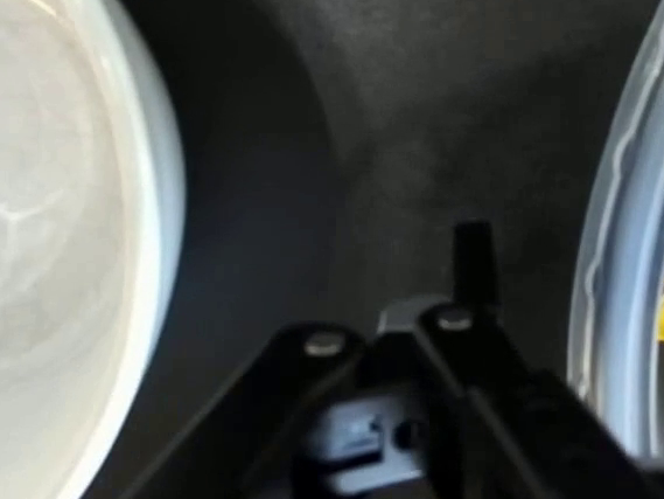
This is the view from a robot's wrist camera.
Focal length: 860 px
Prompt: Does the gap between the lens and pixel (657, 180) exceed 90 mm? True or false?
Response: true

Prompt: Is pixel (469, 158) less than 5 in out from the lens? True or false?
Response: false

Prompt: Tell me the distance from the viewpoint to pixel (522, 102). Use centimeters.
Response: approximately 19.9 cm

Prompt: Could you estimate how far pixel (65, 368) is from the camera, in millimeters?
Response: approximately 222 mm

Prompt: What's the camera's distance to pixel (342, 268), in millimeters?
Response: approximately 216 mm

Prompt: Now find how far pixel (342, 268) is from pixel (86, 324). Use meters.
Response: approximately 0.063 m

